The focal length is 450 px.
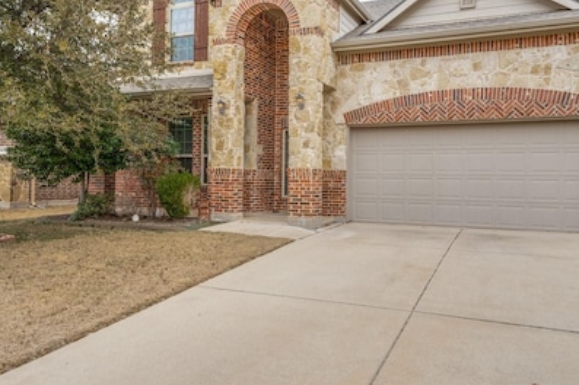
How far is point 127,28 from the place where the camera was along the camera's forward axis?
7523 mm

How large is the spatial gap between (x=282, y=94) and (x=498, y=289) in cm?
809

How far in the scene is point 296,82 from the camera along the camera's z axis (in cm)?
953

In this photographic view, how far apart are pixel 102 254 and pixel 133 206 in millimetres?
5101

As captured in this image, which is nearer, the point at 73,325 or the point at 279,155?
the point at 73,325

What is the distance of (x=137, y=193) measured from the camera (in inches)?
466

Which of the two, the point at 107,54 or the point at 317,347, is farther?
the point at 107,54

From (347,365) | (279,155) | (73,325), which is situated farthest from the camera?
(279,155)

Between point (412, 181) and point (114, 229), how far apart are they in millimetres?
6505

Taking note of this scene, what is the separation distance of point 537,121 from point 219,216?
277 inches

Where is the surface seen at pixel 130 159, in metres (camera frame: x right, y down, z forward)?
(-3.67, -0.78, 10.49)

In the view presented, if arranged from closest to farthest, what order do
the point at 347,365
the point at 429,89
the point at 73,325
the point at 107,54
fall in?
the point at 347,365 → the point at 73,325 → the point at 107,54 → the point at 429,89

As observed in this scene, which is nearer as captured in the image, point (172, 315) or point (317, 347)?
point (317, 347)

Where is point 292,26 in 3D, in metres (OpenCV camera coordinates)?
(0.08, -3.61, 9.58)

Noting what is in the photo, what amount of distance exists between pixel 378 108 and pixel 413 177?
1.71m

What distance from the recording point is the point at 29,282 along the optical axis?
17.8 ft

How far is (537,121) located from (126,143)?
797 centimetres

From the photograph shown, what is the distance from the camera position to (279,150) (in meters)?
11.6

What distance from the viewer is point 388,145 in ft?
32.7

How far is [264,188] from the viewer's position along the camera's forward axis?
11.6m

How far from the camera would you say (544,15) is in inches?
332

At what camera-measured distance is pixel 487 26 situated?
8.63 meters

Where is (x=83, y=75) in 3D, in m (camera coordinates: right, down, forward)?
(-3.19, -1.84, 7.01)
